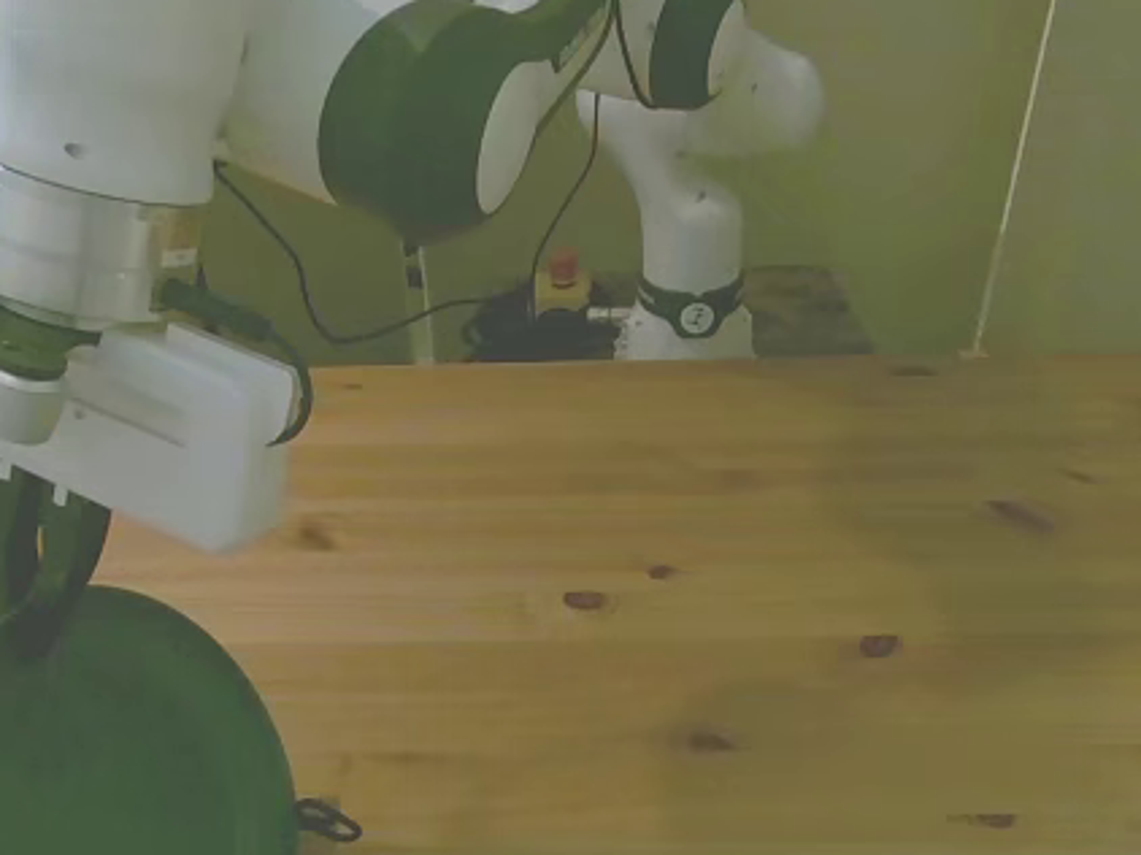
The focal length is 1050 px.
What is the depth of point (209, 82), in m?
0.374
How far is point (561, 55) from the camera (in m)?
0.474
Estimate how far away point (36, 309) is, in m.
0.389
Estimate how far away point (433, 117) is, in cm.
39.3
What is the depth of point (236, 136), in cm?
43.3
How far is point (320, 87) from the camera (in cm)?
40.2
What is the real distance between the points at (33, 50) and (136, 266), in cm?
7.7
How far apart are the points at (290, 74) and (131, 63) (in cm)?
6.9
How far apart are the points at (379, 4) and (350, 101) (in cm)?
4.2
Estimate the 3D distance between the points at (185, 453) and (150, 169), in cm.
10.4
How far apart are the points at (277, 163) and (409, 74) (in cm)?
7.9
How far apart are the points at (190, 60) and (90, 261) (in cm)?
7.9
